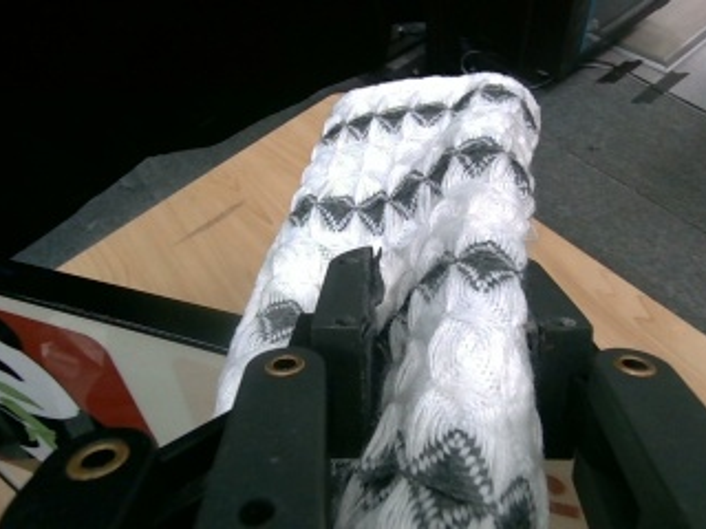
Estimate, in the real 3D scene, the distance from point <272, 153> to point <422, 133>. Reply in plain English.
It comes to 0.500 m.
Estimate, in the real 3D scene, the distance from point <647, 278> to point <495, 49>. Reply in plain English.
It comes to 0.797 m.
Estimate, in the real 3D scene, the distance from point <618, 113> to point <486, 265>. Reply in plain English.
It comes to 1.595 m.
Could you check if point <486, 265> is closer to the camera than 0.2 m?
yep
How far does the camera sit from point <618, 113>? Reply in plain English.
Depth: 1.390 m.
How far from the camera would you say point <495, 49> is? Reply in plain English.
About 1.401 m from the camera.
